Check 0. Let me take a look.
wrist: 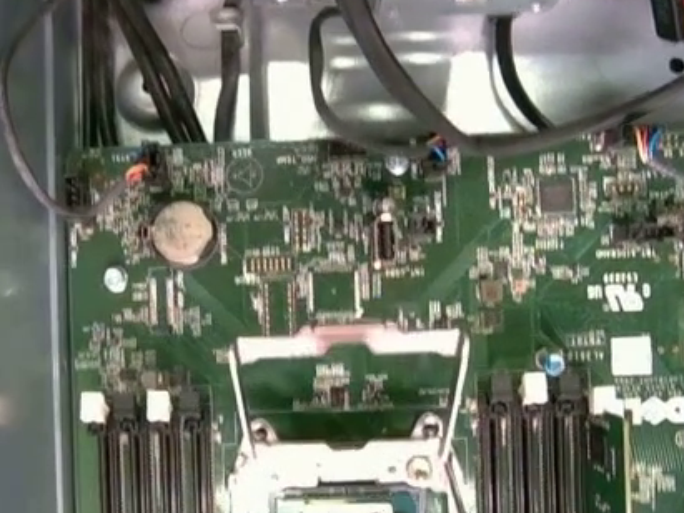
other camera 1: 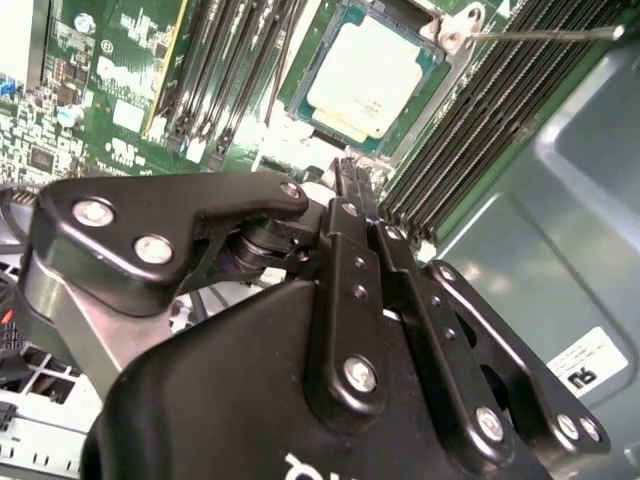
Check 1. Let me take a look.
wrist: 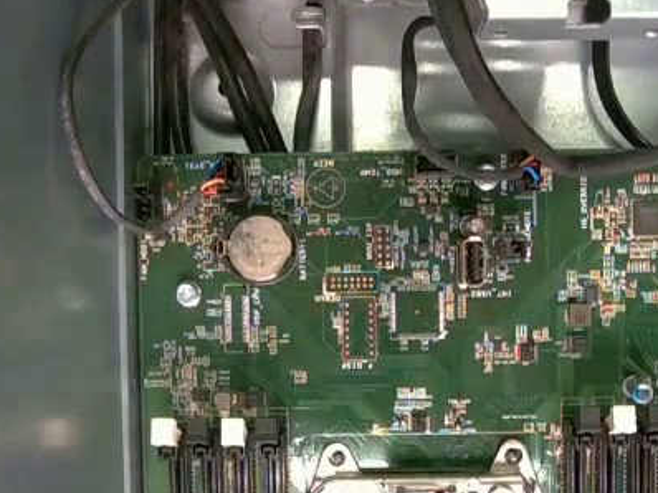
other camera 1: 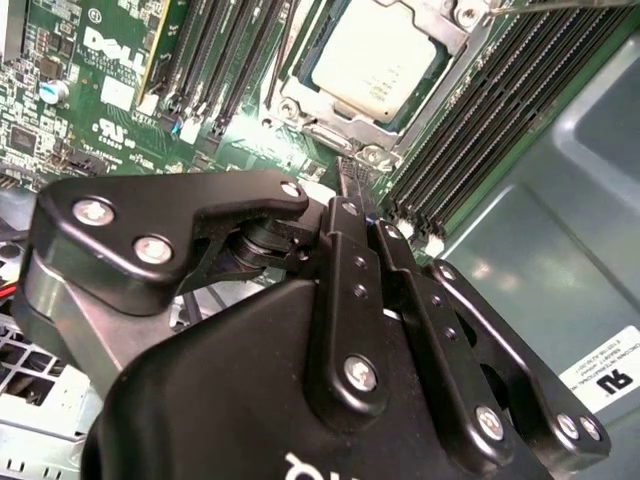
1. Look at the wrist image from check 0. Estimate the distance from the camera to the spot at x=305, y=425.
~21.3 cm
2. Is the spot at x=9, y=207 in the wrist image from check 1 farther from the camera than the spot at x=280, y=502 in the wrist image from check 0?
Nope
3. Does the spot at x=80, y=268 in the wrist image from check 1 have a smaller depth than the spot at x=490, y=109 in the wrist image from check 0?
Yep
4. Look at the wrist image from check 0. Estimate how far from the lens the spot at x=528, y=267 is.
~22.0 cm
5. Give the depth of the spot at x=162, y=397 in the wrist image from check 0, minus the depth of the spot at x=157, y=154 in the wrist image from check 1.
-3.0 cm
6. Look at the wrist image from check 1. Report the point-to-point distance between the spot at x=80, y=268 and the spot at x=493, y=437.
~13.1 cm
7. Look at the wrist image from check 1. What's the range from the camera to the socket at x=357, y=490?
~19.7 cm
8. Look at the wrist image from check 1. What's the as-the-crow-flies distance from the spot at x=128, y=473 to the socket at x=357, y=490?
~7.1 cm
